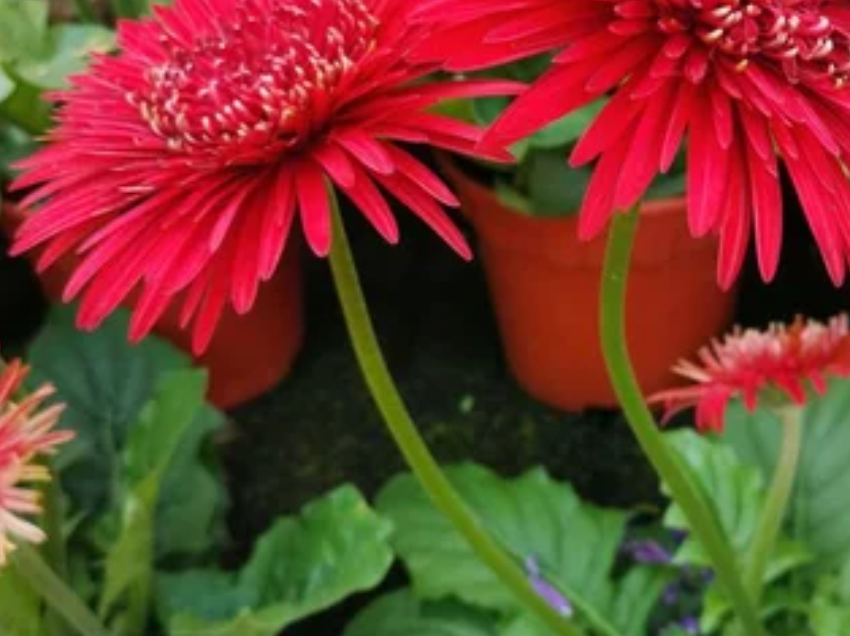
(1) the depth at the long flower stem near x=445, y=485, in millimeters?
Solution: 467 mm.
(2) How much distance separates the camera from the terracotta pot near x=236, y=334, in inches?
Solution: 26.4 in.
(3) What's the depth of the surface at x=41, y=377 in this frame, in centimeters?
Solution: 59.6 cm.
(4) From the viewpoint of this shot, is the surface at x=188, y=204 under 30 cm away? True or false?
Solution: False.
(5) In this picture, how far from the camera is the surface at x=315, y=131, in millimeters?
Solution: 402 mm.
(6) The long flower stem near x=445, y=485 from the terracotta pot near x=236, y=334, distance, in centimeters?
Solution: 21.7 cm.
